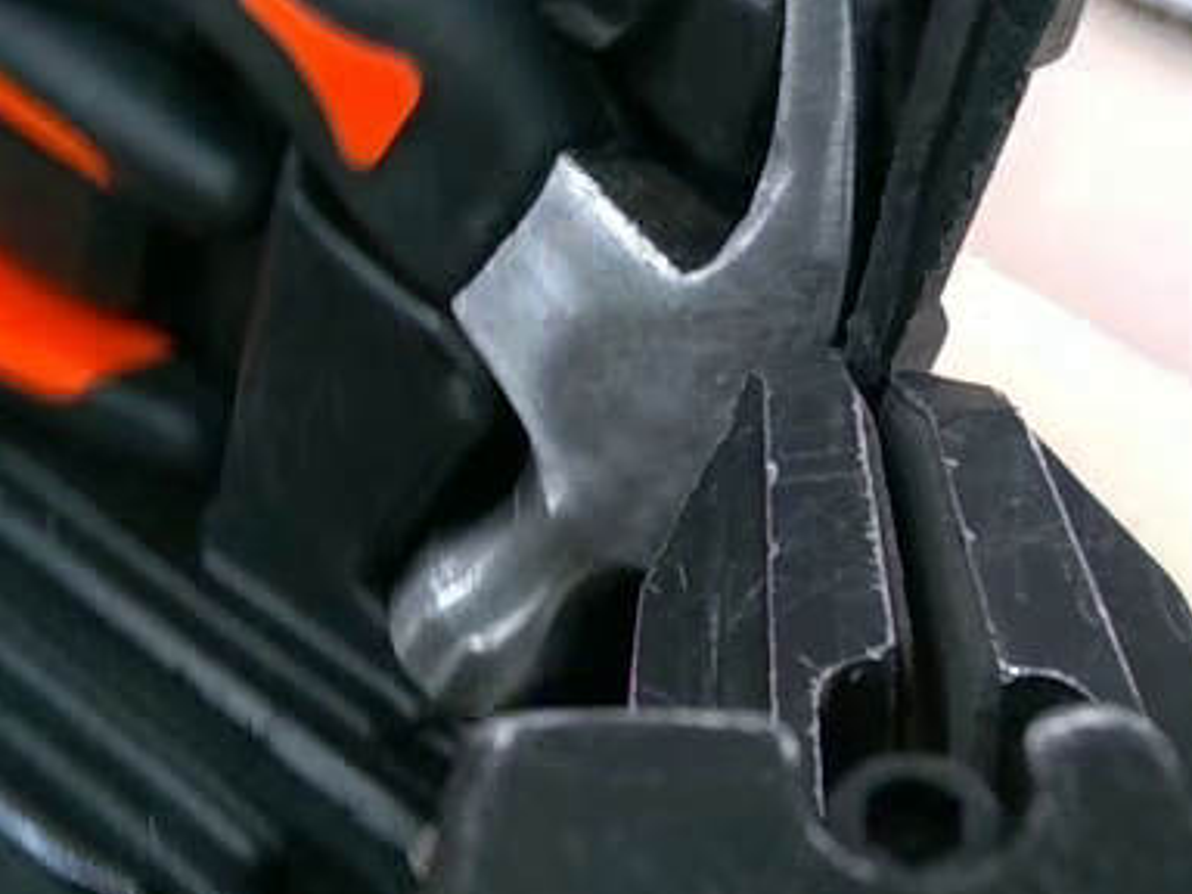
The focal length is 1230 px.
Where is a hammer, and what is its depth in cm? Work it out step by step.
Position in the image: (668, 336)
Edge pixels: (544, 186), (794, 355)
Apparent span = sqrt((794 - 544)^2 + (355 - 186)^2) = 302 px
Physical span ≈ 2.8 cm
Depth = focal length * physical span / apparent span = 1230 * 2.8 / 302 = 11.4 cm
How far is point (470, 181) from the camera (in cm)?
11.5
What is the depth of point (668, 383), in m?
0.12
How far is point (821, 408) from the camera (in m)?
0.09
